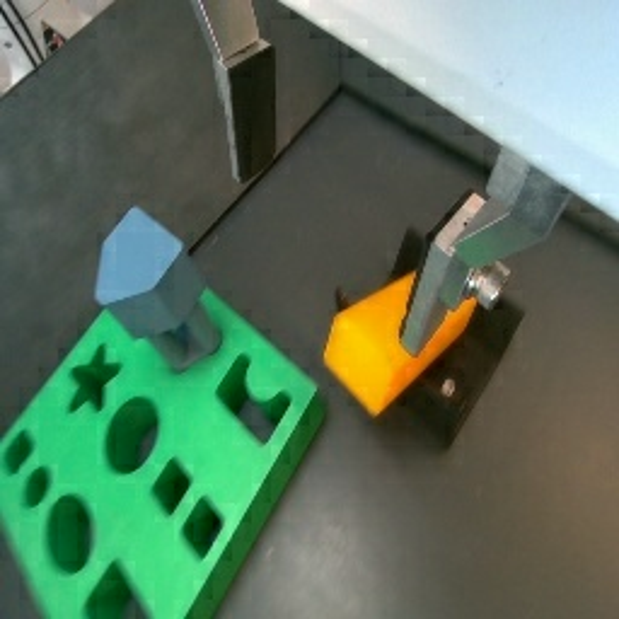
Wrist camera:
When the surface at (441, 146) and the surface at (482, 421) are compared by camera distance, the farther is the surface at (441, 146).
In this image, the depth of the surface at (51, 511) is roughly 0.32 m.
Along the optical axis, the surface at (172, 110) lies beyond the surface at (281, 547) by 0.13 m.
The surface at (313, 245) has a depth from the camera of 0.44 m.
